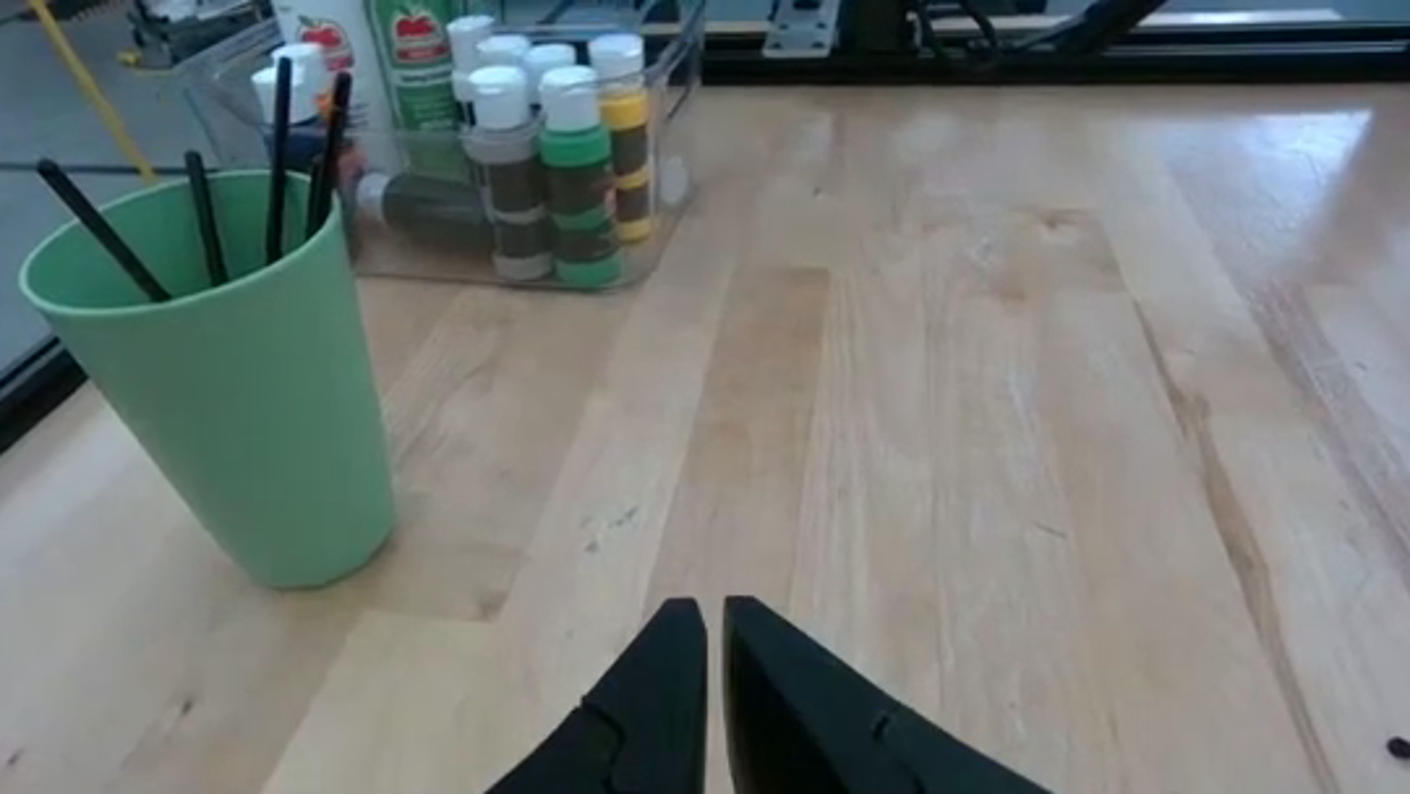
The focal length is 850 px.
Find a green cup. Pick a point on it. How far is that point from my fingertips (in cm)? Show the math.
Where the fingertips would meet: at (704, 627), depth ≈ 11.0 cm
Green cup: at (231, 393), depth ≈ 22.7 cm
Forward = object depth - fingertip depth = 22.7 - 11.0 = 11.7 cm
Right of the fingertips ≈ -11.7 cm
Down from the fingertips ≈ -4.2 cm
Total distance = sqrt(forward^2 + right^2 + down^2) = sqrt(11.7^2 + (-11.7)^2 + (-4.2)^2) = 17.1 cm
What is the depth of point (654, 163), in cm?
42.5
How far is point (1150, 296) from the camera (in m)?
0.387
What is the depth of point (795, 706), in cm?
7.5
